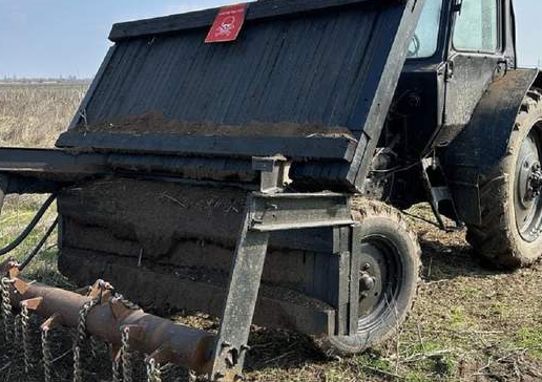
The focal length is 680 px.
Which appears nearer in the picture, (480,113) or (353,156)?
(353,156)

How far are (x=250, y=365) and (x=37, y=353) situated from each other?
1381 millimetres

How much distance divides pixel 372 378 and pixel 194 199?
151 centimetres

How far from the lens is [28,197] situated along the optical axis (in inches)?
398

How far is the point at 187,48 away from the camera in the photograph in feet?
16.5

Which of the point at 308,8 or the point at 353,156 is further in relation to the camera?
the point at 308,8

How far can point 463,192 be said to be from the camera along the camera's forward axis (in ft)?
17.4

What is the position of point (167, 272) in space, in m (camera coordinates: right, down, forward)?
(-0.66, 0.52, 4.33)

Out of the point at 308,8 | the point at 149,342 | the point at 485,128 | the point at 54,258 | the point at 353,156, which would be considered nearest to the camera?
the point at 149,342

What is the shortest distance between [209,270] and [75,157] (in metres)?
1.38

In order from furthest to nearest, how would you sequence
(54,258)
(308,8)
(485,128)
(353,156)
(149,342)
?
(54,258)
(485,128)
(308,8)
(353,156)
(149,342)

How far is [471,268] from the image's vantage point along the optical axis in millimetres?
5997

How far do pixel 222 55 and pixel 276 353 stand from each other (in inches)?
81.7

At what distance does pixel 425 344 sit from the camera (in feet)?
13.9

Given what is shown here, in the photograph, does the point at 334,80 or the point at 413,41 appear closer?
the point at 334,80

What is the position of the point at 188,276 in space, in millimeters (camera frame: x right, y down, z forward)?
(-510, 529, 4191)

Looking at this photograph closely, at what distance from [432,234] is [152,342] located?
4.63 metres

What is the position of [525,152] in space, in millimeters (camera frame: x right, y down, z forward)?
(2292, -345, 6024)

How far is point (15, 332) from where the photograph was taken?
3.83m

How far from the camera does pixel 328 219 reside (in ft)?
11.4

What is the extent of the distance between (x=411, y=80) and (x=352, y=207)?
1.47 m

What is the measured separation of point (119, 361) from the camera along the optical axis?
3303mm

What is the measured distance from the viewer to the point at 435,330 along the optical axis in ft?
14.8
